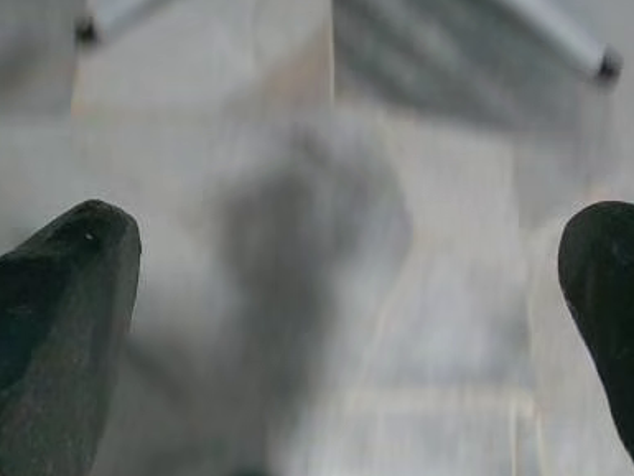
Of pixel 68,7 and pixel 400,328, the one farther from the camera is pixel 68,7.
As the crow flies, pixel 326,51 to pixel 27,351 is seventy-two centimetres.
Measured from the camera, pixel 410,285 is sixty-eight centimetres away.
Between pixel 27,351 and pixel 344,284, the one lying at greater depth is pixel 344,284.
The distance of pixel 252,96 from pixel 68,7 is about twenty-six centimetres.
